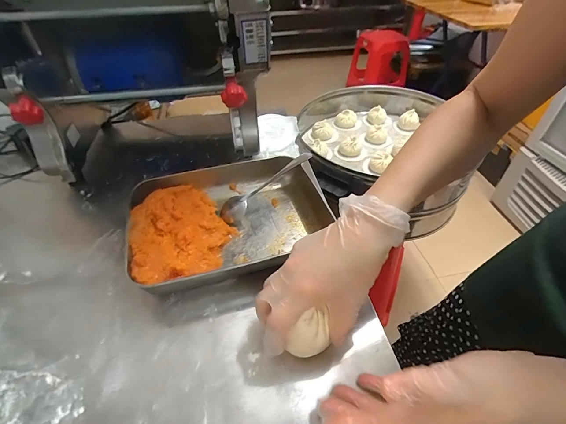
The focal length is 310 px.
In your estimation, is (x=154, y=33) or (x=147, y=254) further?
(x=154, y=33)

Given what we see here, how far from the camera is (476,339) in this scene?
533mm

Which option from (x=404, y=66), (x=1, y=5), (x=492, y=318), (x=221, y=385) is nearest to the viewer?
(x=221, y=385)

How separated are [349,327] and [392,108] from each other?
102.2 cm

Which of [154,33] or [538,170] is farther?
[538,170]

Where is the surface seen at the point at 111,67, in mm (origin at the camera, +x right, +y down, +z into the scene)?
(-282, -238, 505)

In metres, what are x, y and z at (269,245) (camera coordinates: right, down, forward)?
(-0.019, 0.045, 0.422)

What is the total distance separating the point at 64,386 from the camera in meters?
0.295

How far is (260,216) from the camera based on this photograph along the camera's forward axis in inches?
18.23

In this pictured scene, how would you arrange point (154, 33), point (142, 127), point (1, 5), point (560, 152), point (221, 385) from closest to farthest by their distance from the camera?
point (221, 385) → point (1, 5) → point (154, 33) → point (142, 127) → point (560, 152)

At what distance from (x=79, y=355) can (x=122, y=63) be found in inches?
17.16

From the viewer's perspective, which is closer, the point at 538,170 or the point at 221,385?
the point at 221,385

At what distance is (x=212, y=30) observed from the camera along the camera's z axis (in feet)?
1.667

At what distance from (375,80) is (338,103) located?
1.297 metres

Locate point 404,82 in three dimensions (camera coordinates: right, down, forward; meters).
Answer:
(0.867, -0.933, 2.211)

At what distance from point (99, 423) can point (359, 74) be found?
8.959 feet

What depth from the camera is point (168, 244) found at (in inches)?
14.99

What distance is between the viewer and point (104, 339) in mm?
329

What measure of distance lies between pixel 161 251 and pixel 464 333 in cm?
53.6

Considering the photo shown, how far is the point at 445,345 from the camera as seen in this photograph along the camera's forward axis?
23.92 inches

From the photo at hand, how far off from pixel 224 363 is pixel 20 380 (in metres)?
0.197

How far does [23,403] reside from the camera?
0.286 m

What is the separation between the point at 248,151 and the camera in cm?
52.6
